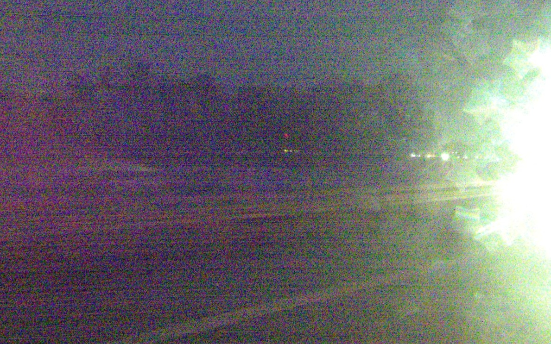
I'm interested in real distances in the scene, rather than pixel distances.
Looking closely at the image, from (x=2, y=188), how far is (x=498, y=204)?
45842 mm

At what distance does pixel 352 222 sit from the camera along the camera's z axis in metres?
11.0

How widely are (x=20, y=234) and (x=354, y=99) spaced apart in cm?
642

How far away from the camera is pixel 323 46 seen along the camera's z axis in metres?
2.37

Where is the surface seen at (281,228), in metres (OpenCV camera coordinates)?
(0.14, 1.15, 9.68)

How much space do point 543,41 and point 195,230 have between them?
7.52 meters

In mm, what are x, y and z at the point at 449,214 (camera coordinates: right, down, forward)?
(5191, 1220, 13360)

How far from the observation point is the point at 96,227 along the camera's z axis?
785cm

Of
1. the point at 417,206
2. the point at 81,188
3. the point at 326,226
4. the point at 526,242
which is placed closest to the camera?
the point at 526,242

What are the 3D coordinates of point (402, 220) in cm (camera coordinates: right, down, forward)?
(339, 124, 1196)

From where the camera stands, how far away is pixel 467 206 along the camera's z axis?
14.4 m

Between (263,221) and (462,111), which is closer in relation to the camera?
(462,111)

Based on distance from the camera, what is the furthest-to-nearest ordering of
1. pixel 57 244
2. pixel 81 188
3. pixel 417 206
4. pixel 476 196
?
pixel 81 188, pixel 476 196, pixel 417 206, pixel 57 244

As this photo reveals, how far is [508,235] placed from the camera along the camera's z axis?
9.38 meters

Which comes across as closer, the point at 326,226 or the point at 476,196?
the point at 326,226

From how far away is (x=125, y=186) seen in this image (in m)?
51.5

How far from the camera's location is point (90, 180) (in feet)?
192

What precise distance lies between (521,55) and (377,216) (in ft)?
32.0

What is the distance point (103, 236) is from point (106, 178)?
56942mm

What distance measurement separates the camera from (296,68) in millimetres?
2179

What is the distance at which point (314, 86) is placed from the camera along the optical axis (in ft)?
7.88

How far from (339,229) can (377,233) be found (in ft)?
4.90

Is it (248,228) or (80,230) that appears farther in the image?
(248,228)
